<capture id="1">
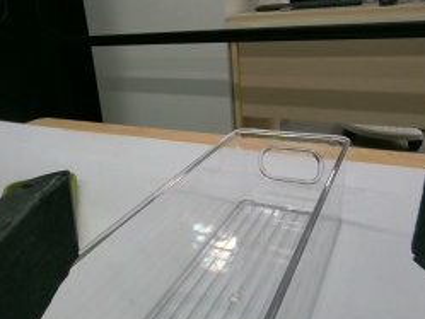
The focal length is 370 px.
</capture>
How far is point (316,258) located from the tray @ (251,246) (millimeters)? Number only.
83

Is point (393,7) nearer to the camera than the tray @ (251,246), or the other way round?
tray @ (251,246)

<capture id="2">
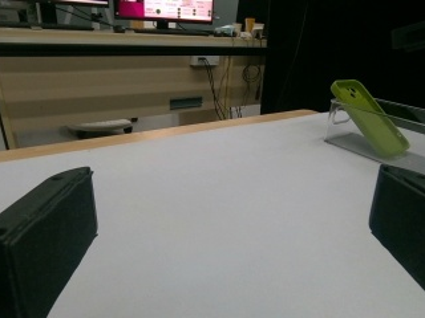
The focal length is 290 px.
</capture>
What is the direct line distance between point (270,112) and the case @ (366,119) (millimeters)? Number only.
1229

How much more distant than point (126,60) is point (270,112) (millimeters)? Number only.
265

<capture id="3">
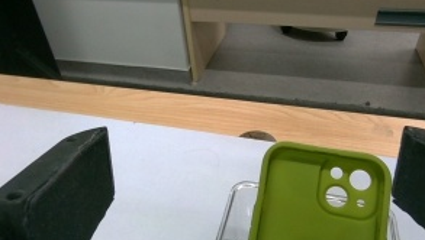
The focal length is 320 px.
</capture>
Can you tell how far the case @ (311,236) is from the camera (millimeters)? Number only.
185

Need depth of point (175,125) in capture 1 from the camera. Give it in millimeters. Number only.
1795

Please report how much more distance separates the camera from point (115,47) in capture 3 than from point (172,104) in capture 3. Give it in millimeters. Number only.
1168

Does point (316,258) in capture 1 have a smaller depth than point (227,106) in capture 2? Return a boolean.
True

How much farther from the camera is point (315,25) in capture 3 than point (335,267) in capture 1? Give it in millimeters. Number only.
1021

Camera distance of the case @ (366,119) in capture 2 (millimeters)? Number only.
446

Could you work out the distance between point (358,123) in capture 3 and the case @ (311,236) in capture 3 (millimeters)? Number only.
236

